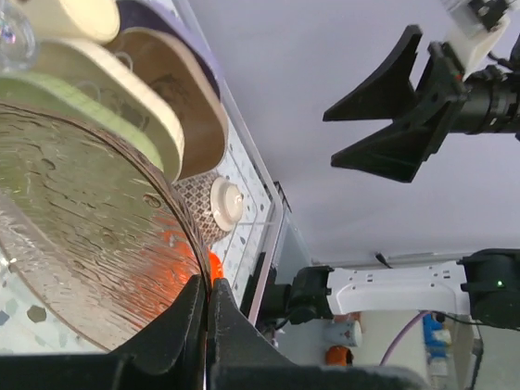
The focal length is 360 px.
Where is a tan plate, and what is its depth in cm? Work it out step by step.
Pixel: (164, 62)
Edges: (137, 28), (215, 166)
Size in the image = sqrt((215 - 137)**2 + (166 - 28)**2) = 159 px
Actual size ~ 13.7 cm
Depth = focal length * actual size / size in the image = 360 * 13.7 / 159 = 31.0 cm
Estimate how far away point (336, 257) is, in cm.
98.2
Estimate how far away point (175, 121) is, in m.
0.278
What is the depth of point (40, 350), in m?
0.318
